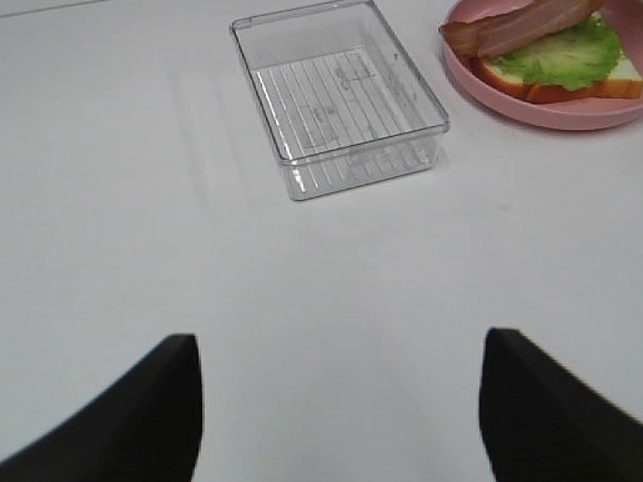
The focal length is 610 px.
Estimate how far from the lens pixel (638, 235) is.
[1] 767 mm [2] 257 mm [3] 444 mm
[3]
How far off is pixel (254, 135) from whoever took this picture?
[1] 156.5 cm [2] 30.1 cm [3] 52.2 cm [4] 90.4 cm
[3]
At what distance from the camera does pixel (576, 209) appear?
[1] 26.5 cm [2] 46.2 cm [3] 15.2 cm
[2]
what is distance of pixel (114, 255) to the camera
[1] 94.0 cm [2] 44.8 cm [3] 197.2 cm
[2]
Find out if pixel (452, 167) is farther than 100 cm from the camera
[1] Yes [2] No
[2]
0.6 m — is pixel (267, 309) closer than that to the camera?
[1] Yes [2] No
[1]
